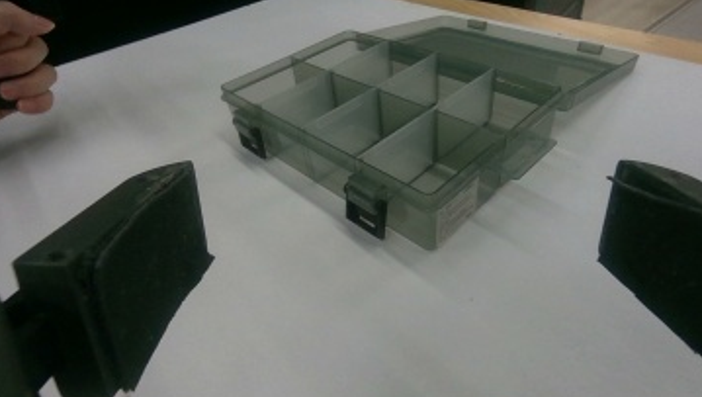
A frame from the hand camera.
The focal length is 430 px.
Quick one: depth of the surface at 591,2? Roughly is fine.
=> 232cm
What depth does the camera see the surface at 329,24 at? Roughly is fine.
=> 52cm
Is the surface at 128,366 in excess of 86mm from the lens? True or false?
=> False
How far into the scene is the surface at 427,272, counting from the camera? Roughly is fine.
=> 21cm
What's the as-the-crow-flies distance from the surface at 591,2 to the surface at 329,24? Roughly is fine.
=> 246cm
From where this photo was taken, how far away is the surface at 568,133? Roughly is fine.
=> 28cm
